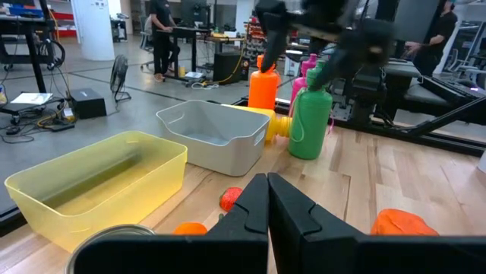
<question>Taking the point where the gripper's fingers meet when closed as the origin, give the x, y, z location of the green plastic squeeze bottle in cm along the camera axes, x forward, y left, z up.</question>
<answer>(35.9, -11.9, 8.2)</answer>
